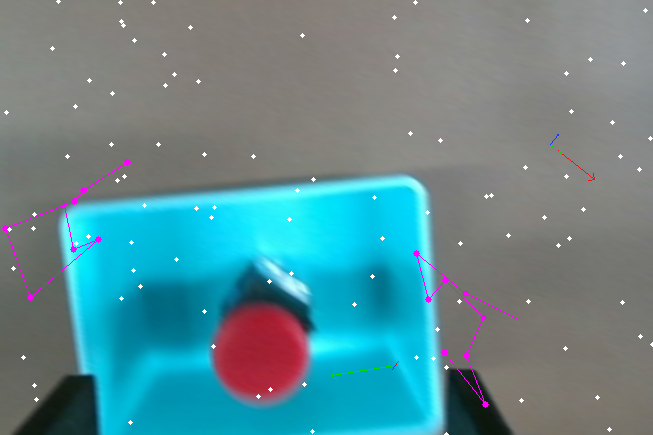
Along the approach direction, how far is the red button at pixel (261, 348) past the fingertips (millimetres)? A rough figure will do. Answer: approximately 70 mm
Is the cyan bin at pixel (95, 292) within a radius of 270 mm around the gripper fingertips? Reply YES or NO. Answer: YES
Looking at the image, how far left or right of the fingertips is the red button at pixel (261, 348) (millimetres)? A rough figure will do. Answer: left 10 mm
